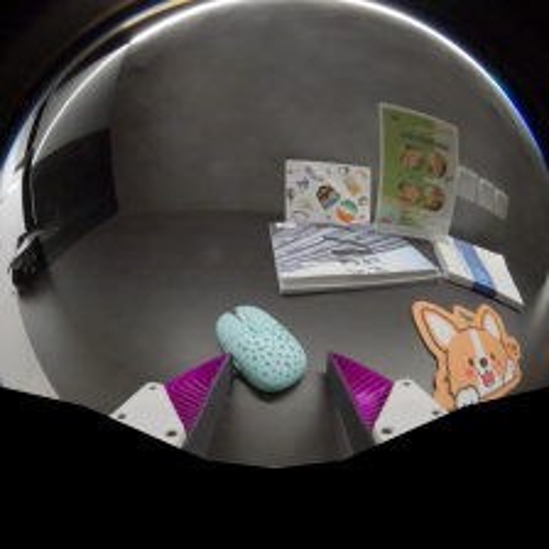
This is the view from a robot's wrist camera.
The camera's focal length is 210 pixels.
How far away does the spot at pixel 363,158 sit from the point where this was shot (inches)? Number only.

17.2

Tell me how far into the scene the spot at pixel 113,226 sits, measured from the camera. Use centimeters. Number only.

56.6

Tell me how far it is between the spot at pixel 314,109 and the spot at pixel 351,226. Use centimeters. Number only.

30.8

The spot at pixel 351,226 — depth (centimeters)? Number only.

46.3

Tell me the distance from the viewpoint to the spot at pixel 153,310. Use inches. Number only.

10.1

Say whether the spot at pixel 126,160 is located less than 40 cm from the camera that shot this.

no

